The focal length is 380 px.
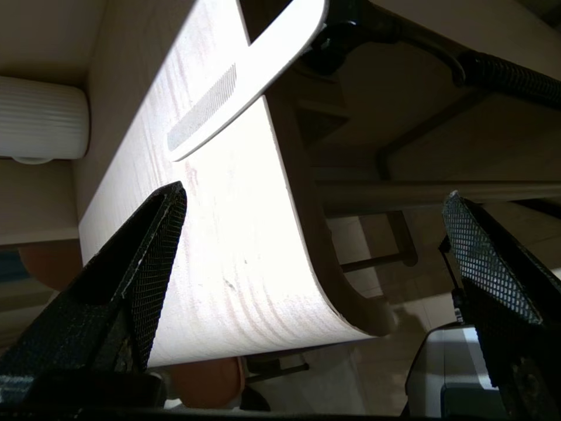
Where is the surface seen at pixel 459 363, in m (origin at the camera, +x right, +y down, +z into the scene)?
(0.302, 0.260, 0.633)

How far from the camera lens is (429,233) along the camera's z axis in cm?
92.9

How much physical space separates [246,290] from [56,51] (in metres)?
0.395

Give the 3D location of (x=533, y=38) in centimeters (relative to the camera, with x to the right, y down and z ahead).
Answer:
(35.1, -23.9, 51.9)

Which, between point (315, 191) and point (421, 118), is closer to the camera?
point (315, 191)

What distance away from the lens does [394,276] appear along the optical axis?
3.325ft

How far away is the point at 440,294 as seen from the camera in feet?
2.984

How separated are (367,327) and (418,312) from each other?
34.35 inches

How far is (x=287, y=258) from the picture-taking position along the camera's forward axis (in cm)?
17.7

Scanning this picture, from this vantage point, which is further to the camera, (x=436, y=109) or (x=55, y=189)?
(x=436, y=109)

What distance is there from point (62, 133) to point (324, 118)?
0.368 m

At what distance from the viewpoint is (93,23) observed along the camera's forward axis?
406mm

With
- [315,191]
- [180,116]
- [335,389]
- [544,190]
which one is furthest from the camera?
[335,389]

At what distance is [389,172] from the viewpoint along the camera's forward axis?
1049 mm

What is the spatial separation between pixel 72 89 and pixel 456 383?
2.408 feet

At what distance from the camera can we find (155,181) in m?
0.299

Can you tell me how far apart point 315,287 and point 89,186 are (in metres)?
0.412

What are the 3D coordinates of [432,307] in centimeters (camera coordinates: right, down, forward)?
(37.4, 24.1, 93.0)

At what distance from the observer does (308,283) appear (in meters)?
0.168

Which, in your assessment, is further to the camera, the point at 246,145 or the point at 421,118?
the point at 421,118

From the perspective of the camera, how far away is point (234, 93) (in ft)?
0.650

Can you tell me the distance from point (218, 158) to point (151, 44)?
13.8 centimetres

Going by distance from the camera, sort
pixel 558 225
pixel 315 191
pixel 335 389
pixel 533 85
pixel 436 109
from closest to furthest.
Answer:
pixel 315 191 → pixel 533 85 → pixel 558 225 → pixel 436 109 → pixel 335 389
